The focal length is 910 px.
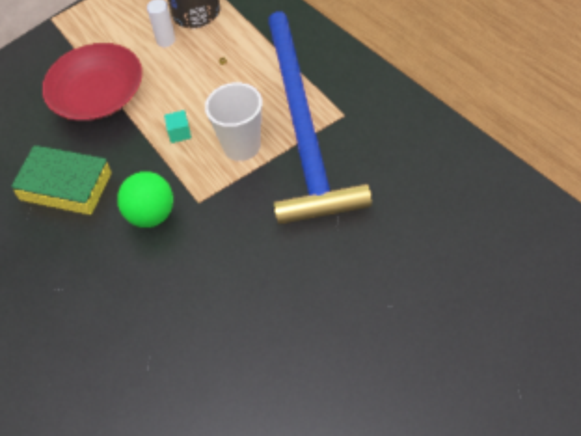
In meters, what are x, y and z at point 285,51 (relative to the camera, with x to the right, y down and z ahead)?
(-0.007, -0.220, 1.218)

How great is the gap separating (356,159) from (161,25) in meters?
0.337

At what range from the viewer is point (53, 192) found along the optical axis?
3.647ft

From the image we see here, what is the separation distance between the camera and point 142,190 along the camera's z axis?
1056mm

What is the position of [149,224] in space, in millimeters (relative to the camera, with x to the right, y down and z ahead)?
(-167, 7, 1076)

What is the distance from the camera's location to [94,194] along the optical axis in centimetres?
111.9

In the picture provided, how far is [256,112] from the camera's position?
108.6cm

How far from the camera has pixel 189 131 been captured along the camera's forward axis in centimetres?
116.4

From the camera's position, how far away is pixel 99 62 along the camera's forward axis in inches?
49.60

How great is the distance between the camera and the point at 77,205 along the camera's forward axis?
3.652ft

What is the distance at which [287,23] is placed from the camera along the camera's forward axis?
1.259 meters

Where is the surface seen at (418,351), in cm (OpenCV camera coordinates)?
(13.3, 14.1, 98.6)

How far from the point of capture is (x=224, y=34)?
128.1cm
